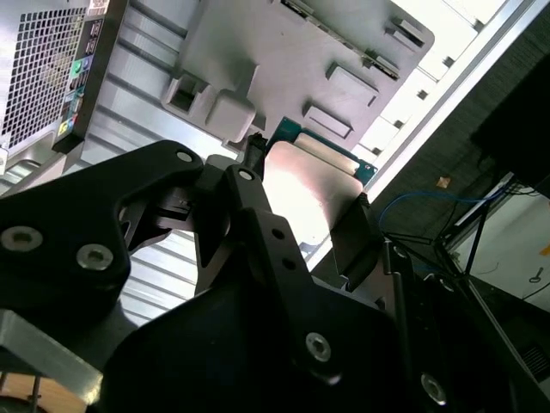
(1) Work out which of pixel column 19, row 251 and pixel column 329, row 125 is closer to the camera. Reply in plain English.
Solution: The nearer one is pixel column 19, row 251.
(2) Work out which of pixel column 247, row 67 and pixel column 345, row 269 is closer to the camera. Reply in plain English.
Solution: The nearer one is pixel column 345, row 269.
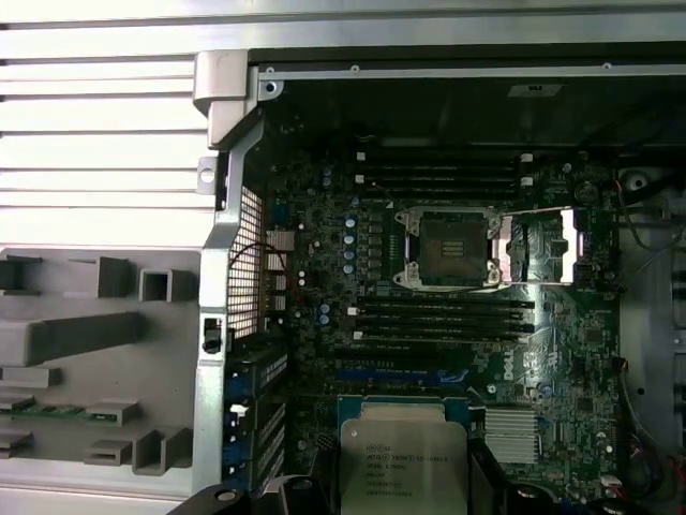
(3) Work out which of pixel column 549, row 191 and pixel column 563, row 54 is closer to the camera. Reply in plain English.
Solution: The nearer one is pixel column 563, row 54.
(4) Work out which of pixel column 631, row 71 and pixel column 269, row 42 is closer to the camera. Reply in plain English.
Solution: The nearer one is pixel column 631, row 71.
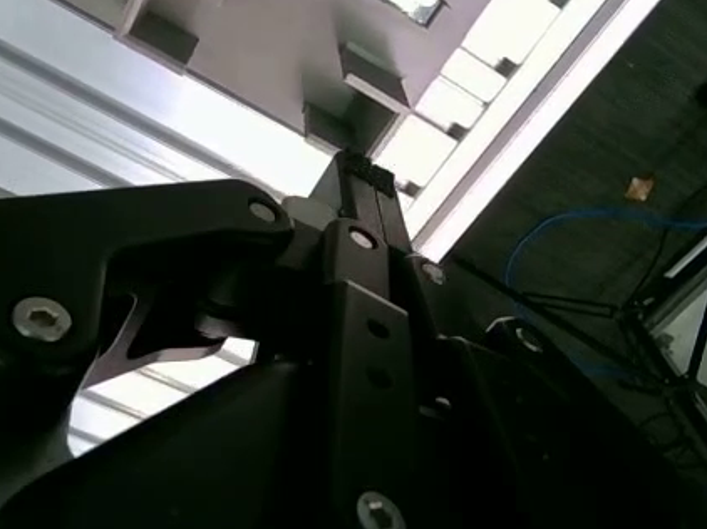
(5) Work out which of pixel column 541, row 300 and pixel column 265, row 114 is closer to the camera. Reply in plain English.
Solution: The nearer one is pixel column 265, row 114.
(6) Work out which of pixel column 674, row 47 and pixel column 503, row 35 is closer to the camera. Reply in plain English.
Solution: The nearer one is pixel column 503, row 35.
